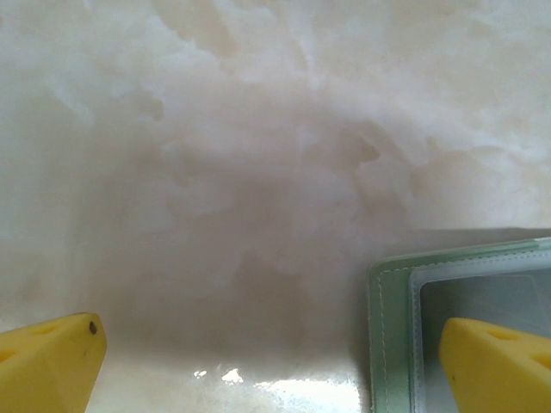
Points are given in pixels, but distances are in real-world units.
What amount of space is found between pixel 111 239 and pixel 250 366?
0.195 feet

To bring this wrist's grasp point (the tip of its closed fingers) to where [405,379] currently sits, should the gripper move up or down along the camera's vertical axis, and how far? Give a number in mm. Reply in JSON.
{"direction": "down", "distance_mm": 21}

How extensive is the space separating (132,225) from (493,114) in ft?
0.400

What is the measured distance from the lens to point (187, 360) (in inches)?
4.22

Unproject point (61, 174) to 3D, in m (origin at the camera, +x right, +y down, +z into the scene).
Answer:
(-0.064, -0.011, 0.103)

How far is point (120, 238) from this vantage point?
105 millimetres

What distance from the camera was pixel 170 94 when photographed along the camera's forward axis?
104 mm

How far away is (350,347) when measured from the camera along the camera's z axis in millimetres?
110

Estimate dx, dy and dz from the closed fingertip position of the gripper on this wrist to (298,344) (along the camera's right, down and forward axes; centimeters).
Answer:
(0.8, 0.9, 1.5)

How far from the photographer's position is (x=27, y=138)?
0.102 meters

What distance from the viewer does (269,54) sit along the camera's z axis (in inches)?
4.15

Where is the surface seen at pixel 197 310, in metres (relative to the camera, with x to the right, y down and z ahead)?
(-0.023, 0.032, 0.107)

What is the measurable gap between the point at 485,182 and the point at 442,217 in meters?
0.019

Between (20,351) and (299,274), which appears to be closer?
(20,351)

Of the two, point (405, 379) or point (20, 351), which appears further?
point (405, 379)

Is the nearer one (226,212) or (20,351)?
(20,351)

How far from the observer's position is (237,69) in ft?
0.345

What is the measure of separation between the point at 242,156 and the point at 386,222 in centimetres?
5.1

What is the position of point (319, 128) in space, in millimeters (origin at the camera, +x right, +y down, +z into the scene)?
(16, -26, 107)

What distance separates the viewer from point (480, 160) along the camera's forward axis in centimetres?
11.0

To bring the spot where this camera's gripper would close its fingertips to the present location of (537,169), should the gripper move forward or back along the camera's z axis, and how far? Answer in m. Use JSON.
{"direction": "forward", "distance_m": 0.018}

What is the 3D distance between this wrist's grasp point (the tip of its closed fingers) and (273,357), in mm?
20

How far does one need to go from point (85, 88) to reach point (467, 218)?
12.8cm

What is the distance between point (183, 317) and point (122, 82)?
7.5 cm

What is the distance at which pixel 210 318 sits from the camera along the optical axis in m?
0.107
